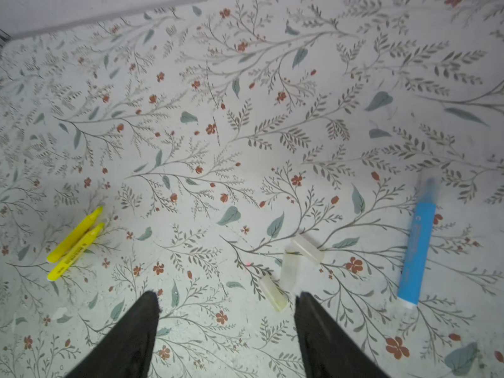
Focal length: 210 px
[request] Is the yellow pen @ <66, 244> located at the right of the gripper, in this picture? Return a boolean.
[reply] false
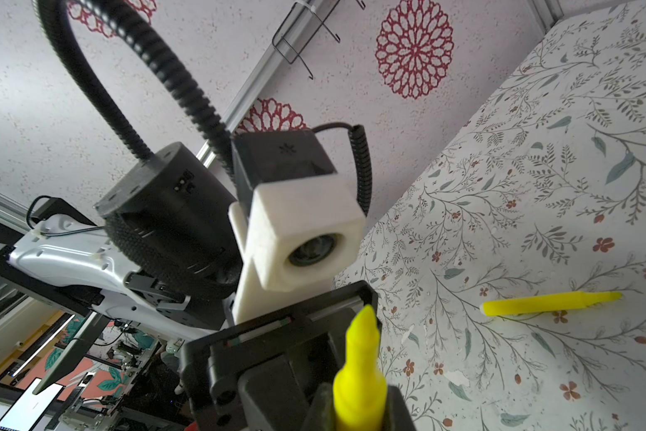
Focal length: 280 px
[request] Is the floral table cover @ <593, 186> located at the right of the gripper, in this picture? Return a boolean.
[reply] true
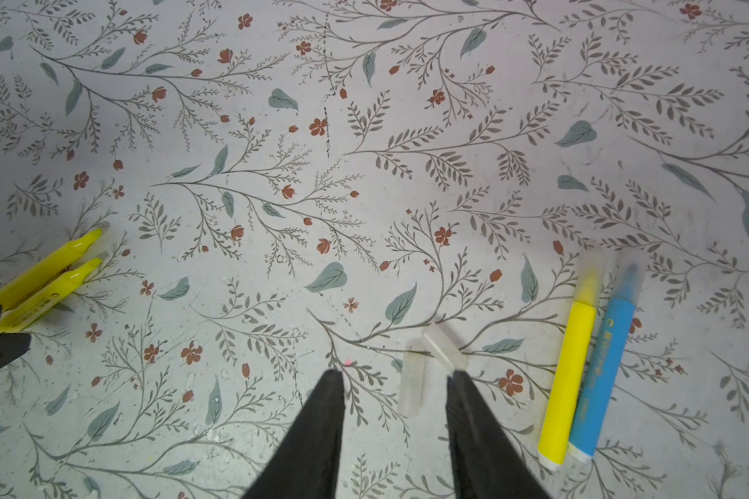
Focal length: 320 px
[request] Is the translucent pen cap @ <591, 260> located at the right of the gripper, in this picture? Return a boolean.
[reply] true
